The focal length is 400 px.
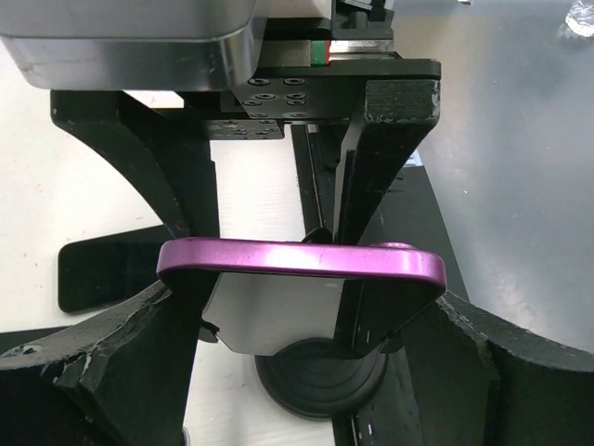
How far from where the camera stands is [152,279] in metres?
0.378

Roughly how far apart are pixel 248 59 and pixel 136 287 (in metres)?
0.342

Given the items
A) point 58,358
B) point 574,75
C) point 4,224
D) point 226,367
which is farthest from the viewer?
point 574,75

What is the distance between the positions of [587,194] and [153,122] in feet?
1.675

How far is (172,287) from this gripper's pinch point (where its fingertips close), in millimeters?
51

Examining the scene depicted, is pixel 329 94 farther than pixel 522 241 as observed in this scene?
No

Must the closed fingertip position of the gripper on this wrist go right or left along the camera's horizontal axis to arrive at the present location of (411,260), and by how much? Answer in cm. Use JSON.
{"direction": "right", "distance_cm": 2.5}

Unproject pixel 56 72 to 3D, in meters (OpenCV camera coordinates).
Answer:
(-0.043, -0.027, 0.072)

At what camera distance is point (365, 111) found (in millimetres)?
113

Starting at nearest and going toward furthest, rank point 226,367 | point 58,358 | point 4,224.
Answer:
point 58,358, point 226,367, point 4,224

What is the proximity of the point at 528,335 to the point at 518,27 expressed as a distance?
71.9cm

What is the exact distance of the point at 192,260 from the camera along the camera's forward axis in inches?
3.87

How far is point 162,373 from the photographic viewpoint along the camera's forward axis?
10.4cm

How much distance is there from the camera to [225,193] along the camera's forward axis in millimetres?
440

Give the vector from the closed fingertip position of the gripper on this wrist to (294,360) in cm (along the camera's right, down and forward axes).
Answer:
(-0.3, 9.5, 18.5)

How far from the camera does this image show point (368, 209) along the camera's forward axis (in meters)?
0.157

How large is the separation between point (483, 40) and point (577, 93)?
158 mm

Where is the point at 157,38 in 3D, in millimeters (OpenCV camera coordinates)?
(-22, -30, 65)

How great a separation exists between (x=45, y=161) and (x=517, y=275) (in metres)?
0.521

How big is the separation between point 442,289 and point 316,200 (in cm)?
34.6

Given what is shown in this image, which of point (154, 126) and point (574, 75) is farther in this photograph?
point (574, 75)

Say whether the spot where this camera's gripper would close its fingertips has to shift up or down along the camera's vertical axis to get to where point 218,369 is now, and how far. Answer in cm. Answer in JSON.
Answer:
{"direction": "down", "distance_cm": 10.4}

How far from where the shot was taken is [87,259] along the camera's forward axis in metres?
0.385

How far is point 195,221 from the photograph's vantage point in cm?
17.2

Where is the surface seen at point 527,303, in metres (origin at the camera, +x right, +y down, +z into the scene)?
(0.227, 0.079, 0.388)

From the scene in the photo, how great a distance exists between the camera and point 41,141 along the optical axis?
46.4cm

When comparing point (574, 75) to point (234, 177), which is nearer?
point (234, 177)
